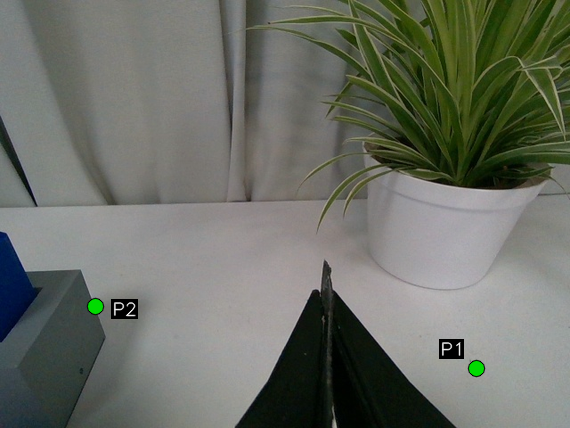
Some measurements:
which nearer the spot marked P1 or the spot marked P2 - The spot marked P1.
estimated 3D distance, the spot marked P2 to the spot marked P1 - 14.3 inches.
